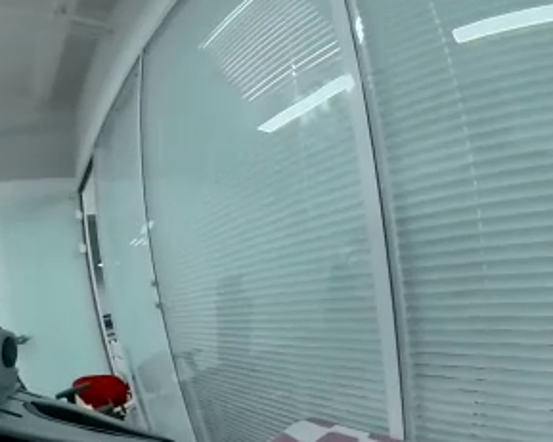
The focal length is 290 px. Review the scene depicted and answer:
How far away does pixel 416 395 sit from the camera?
0.426m

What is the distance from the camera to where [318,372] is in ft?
1.998

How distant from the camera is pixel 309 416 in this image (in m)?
0.624

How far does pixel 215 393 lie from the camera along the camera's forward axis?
97.4 centimetres

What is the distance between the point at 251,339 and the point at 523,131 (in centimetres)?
79.8

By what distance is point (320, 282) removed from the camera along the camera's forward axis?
61.9cm

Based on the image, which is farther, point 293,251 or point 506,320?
point 293,251

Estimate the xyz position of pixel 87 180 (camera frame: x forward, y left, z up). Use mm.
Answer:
(2972, 1938, 508)

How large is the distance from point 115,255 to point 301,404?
1663mm

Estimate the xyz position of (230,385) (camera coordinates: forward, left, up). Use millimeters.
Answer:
(895, 181, -547)

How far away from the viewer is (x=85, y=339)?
101.49 inches

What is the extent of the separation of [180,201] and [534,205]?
106.6 centimetres

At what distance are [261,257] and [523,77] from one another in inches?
26.24

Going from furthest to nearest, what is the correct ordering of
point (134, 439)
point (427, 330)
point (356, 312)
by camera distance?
point (356, 312), point (427, 330), point (134, 439)

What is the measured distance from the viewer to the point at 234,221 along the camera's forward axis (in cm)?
86.2

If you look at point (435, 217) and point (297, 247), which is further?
point (297, 247)

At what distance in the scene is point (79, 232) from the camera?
2.922 meters

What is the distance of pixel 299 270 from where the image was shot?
66.8 cm

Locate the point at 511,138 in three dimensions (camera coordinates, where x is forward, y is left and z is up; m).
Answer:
(0.367, -0.339, 0.152)

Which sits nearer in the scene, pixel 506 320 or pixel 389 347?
pixel 506 320

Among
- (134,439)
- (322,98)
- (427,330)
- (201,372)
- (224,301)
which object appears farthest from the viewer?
(201,372)

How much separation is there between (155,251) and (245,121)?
759mm

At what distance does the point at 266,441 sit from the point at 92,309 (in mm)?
2721
